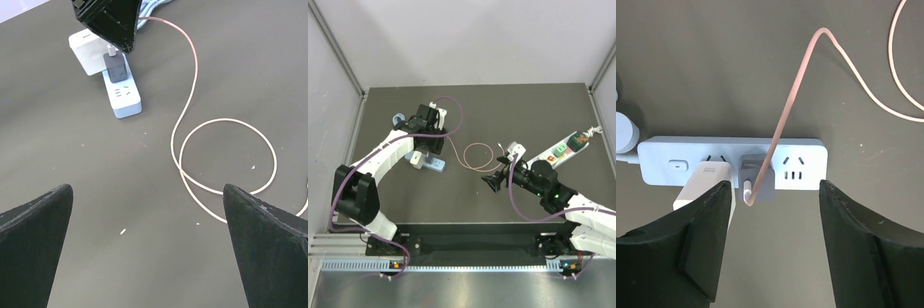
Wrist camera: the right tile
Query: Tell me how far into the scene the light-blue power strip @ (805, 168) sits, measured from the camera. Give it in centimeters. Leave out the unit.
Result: 22.4
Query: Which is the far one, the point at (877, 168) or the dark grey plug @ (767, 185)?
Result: point at (877, 168)
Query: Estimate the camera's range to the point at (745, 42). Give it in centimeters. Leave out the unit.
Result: 21.7
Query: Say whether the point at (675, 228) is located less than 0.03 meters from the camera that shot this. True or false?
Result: False.
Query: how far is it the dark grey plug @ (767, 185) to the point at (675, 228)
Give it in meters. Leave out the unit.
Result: 0.119
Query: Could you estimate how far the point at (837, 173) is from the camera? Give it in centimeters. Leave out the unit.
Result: 25.2
